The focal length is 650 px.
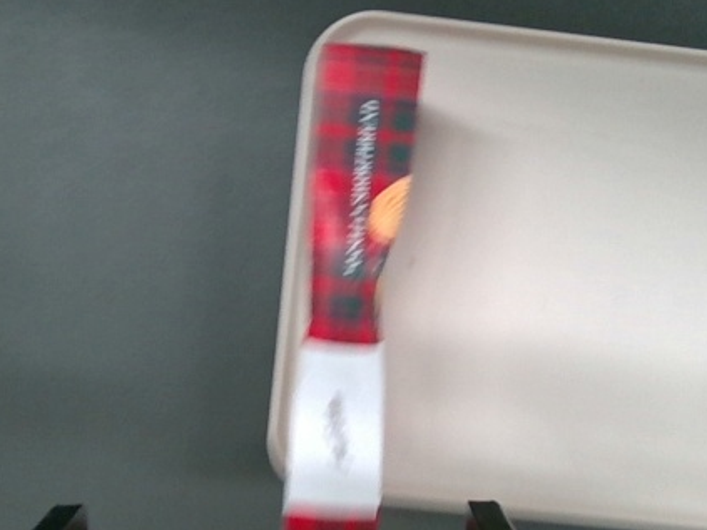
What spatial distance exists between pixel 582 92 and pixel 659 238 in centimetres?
9.3

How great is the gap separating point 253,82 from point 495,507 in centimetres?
28.0

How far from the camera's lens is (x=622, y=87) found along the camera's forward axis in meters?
0.368

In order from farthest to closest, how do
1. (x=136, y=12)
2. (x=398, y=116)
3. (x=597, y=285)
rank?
1. (x=597, y=285)
2. (x=136, y=12)
3. (x=398, y=116)

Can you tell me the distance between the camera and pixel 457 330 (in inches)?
14.66

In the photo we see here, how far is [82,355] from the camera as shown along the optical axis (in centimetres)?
36.2

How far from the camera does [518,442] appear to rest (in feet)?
1.243

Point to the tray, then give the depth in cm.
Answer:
[584,258], 37.4 cm

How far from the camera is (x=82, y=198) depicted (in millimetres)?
357

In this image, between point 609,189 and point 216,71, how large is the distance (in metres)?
0.228

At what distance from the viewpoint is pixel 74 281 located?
359mm

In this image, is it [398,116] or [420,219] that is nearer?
[398,116]

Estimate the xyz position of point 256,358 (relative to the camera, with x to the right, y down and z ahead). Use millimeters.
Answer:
(-56, 54, 368)

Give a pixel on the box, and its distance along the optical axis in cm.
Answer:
[356,258], 28.3 cm

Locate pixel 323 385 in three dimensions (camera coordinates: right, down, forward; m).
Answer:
(-0.013, 0.052, 0.279)

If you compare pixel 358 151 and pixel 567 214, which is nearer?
pixel 358 151

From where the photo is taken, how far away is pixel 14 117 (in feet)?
1.154

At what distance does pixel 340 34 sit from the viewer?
35.5cm

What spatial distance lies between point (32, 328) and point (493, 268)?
0.265 metres
